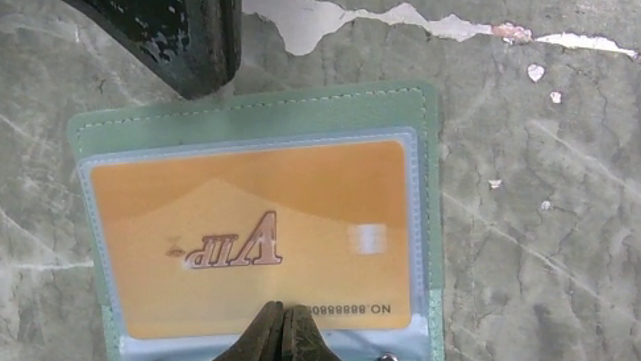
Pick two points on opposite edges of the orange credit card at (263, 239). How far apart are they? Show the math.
Real size ≈ 9.1 cm
Endpoints: (106, 246), (407, 233)
Size in pixels = √((407 − 106)² + (246 − 233)²) = 301 px
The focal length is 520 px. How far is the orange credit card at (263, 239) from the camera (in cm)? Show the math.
Distance = focal length × real size ÷ size in pixels = 520 × 9.1 ÷ 301 = 15.7 cm
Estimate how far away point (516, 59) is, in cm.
13.8
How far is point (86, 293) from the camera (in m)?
0.16
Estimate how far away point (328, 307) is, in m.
0.15
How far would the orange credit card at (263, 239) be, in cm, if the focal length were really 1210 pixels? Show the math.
Distance = focal length × real size ÷ size in pixels = 1210 × 9.1 ÷ 301 = 36.6 cm
